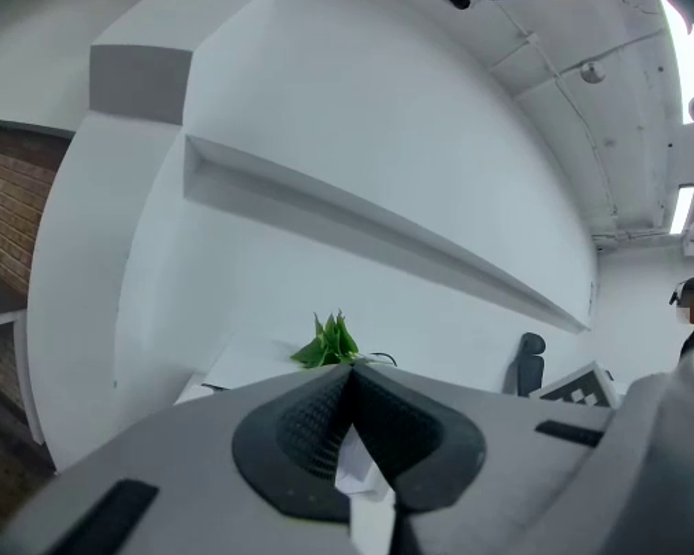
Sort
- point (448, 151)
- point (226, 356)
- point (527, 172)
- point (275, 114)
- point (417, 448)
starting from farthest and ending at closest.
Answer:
point (527, 172), point (448, 151), point (275, 114), point (226, 356), point (417, 448)

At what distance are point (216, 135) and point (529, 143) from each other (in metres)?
2.004

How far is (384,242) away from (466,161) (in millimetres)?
544

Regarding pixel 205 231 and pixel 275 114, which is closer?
pixel 275 114

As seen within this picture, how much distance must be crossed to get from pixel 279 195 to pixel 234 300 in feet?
1.271

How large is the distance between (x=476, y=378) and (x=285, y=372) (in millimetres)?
1273

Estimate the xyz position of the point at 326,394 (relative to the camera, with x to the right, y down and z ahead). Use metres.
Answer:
(-0.009, 0.054, 0.088)

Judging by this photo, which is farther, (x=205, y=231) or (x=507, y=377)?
(x=507, y=377)

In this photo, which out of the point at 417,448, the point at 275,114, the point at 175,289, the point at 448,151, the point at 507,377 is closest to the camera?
the point at 417,448

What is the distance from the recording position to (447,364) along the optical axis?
0.991 m

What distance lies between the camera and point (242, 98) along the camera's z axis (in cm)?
44.9

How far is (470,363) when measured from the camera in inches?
42.06

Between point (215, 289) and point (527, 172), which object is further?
point (527, 172)

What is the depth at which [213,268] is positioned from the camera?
60.4cm

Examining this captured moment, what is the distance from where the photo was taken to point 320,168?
551 mm

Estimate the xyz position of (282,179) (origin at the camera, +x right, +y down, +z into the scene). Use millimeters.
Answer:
(-210, -316, 611)

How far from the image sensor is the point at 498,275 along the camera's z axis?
1.022 meters

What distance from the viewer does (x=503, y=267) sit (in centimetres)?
88.8

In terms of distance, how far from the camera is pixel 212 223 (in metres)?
0.598

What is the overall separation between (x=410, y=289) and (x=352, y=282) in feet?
0.918

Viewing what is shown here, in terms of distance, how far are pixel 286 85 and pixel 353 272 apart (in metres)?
0.691

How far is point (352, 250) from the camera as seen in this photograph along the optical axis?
0.782 metres

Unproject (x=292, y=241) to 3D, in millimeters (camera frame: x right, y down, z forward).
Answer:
(-191, -126, 698)
